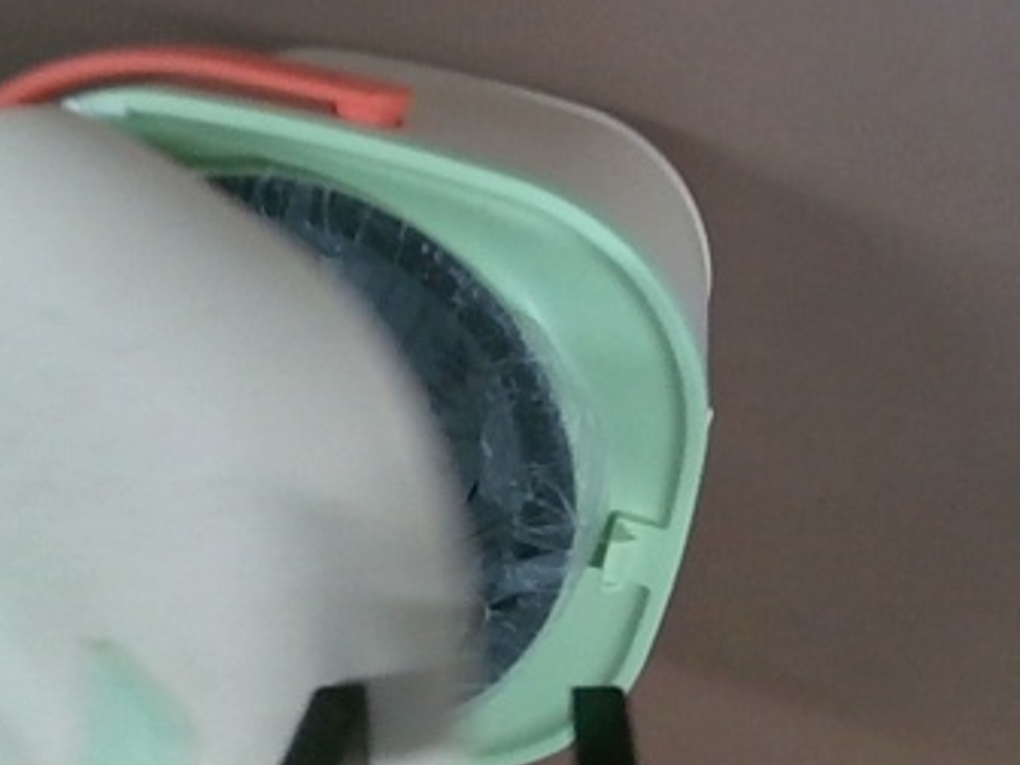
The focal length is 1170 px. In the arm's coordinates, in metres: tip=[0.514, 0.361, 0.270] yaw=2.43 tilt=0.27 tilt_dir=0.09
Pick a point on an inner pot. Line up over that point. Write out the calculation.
Inner pot: pixel (481, 390)
Going straight down, the gripper lands at: (588, 434)
Error right in the image ≈ -0.022 m
Error up in the image ≈ 0.009 m
Image right, in the arm's axes = (cos(yaw), sin(yaw)) = (cos(2.43), sin(2.43)) = (-0.757, 0.653)
Image up, in the arm's axes = (-sin(yaw), cos(yaw)) = (-0.653, -0.757)
Move = error right × image right + error up × image up = -0.022 × (-0.757, 0.653) + 0.009 × (-0.653, -0.757) = (0.011, -0.021) m
Goal = tip + move = (0.514, 0.361) + (0.011, -0.021) = (0.525, 0.340) m
Length of the move = √(0.011² + (-0.021)²) = 0.024 m
Lined up to begin with (within 0.02 m)? 0.024 ≥ 0.02, so no
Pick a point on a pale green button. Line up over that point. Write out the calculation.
Pale green button: pixel (129, 720)
Going straight down, the gripper lands at: (588, 434)
Error right in the image ≈ -0.059 m
Error up in the image ≈ -0.015 m
Image right, in the arm's axes = (cos(yaw), sin(yaw)) = (cos(2.43), sin(2.43)) = (-0.757, 0.653)
Image up, in the arm's axes = (-sin(yaw), cos(yaw)) = (-0.653, -0.757)
Move = error right × image right + error up × image up = -0.059 × (-0.757, 0.653) + (-0.015) × (-0.653, -0.757) = (0.054, -0.027) m
Goal = tip + move = (0.514, 0.361) + (0.054, -0.027) = (0.568, 0.334) m
Length of the move = √(0.054² + (-0.027)²) = 0.060 m
Lined up to begin with (within 0.02 m)? 0.060 ≥ 0.02, so no
